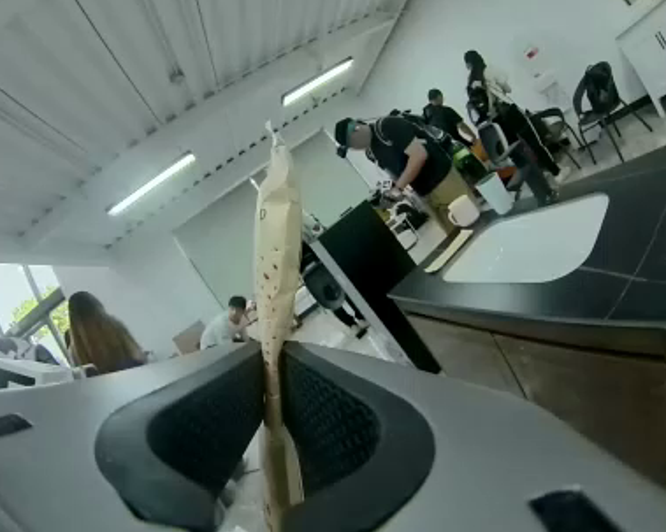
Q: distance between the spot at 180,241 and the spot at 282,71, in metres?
Best guess: 3.33 m.

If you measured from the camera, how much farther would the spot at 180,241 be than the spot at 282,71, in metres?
Looks like 1.77 m.

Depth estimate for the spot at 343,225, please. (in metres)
1.40 m.

